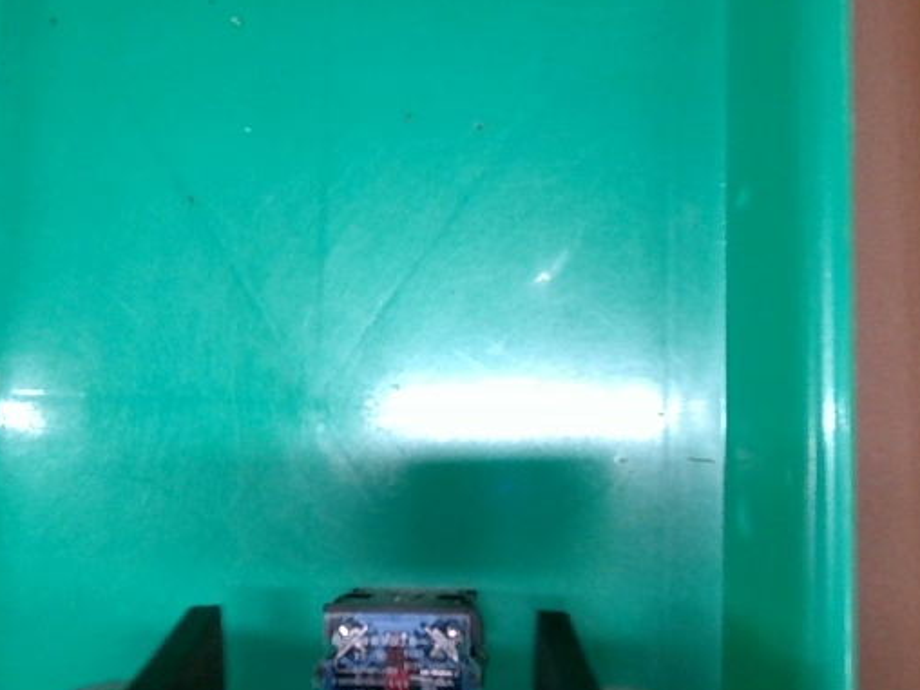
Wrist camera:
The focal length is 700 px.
Looking at the image, how far left or right of the fingertips is the button @ (393,689)?
Answer:
right by 3 mm
In the gripper's frame of reference, is the button @ (393,689) up or down from the jaws' axis, and how much?
Answer:
down by 4 mm
